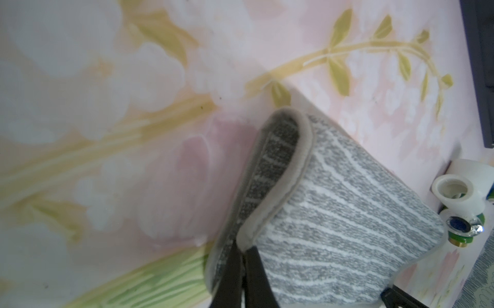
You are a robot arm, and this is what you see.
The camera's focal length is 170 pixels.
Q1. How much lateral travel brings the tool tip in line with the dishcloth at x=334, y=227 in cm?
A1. Right 6.5 cm.

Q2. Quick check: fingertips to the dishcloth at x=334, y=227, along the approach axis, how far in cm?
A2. 2.6 cm.

